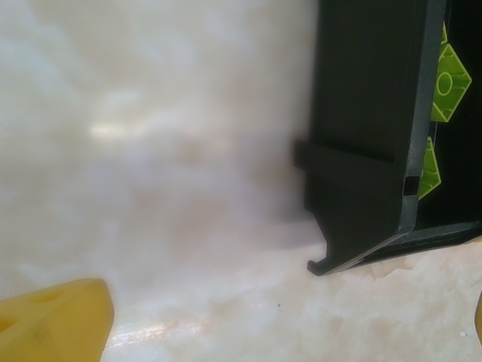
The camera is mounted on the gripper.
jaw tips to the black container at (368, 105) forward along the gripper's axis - 7.9 cm.
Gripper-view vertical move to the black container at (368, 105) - Up.
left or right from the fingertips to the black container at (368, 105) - Right.
